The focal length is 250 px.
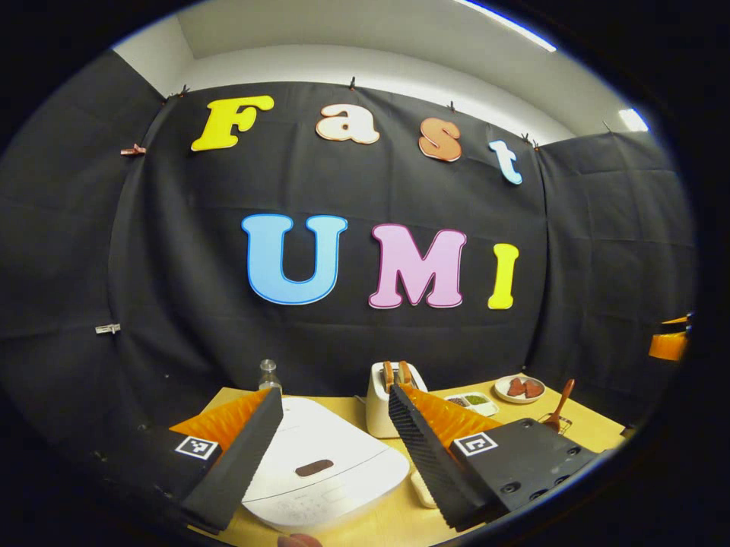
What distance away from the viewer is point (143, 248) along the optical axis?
57.2 cm

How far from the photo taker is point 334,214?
74.4 cm

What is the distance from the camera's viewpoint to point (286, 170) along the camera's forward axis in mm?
704

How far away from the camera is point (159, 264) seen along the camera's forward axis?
1.953 ft

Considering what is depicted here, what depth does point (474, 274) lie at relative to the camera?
0.868 meters

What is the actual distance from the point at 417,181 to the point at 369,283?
1.485ft

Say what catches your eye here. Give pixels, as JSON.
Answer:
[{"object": "rice cooker", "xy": [319, 471]}]

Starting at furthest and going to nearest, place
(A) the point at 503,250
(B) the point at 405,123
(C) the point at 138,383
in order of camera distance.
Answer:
(A) the point at 503,250, (B) the point at 405,123, (C) the point at 138,383

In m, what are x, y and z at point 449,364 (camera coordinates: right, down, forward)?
(0.339, 0.394, 0.851)

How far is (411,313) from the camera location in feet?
2.647

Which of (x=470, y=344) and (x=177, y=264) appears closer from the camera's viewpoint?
(x=177, y=264)

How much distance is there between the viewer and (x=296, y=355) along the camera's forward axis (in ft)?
2.352

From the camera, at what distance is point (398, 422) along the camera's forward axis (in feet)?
0.369

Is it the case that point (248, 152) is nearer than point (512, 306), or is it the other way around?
point (248, 152)

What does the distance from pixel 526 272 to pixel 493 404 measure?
671 mm

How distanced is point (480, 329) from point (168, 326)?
3.819 feet

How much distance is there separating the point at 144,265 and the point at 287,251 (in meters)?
0.524

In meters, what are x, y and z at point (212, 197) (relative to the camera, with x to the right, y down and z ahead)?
(-0.486, -0.287, 0.643)
